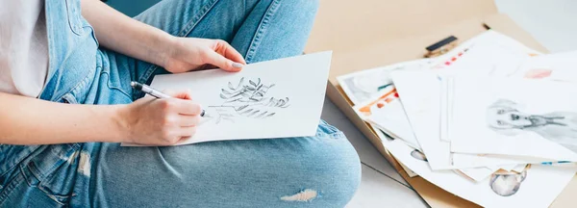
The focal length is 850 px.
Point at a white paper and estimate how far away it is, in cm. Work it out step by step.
Position in the image: (257, 98)
Endpoints: (153, 87), (324, 92)
Apparent span = sqrt((324 - 153)**2 + (92 - 87)**2) = 171 px
Real span ~ 28.3 cm
Distance from the camera = focal length * real span / apparent span = 850 * 28.3 / 171 = 140.7 cm
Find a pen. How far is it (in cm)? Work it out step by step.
Position in the image: (154, 92)
Endpoints: (130, 82), (207, 115)
Apparent span = sqrt((207 - 130)**2 + (115 - 82)**2) = 84 px
Real span ~ 12.9 cm
Distance from the camera = focal length * real span / apparent span = 850 * 12.9 / 84 = 130.5 cm
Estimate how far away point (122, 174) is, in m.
1.296
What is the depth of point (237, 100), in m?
1.398
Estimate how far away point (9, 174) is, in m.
1.283
